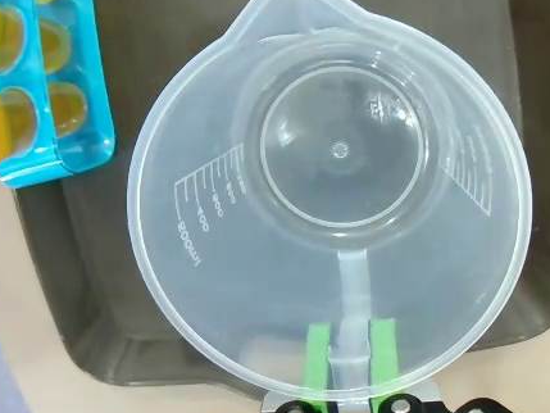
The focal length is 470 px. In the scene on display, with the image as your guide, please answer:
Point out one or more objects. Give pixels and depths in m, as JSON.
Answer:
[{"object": "blue rack", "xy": [60, 104], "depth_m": 0.191}]

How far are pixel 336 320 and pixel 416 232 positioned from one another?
0.168ft

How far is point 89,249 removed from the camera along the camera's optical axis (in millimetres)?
258

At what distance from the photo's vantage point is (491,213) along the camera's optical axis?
11.4 cm

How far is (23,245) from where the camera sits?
0.266 meters

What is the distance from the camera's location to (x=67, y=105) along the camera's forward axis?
19.5 centimetres

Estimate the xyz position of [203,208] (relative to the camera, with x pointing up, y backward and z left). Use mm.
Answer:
(0, -137, 21)

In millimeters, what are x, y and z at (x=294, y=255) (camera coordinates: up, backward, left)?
(-19, -178, -7)

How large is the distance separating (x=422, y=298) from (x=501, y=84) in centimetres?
13.7

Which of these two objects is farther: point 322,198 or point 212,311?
point 322,198

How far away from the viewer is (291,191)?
8.10 inches

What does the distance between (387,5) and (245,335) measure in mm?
168

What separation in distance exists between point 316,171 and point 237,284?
3.19 inches

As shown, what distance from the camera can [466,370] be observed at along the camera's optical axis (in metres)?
0.259

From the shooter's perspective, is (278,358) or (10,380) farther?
(10,380)

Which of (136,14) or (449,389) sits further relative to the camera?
(449,389)

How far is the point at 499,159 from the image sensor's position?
0.102m

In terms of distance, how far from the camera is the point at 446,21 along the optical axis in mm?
204
